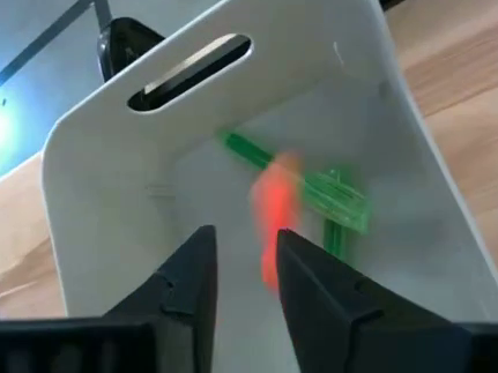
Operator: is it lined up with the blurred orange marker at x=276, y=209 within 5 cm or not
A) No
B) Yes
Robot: B)
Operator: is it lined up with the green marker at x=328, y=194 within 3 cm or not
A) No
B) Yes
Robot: A)
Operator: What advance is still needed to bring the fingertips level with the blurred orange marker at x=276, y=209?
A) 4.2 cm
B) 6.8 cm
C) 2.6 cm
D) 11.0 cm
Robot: B)
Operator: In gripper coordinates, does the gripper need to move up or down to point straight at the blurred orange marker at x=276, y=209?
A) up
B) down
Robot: B)
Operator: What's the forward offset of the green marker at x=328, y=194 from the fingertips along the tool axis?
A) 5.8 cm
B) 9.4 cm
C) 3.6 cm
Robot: A)
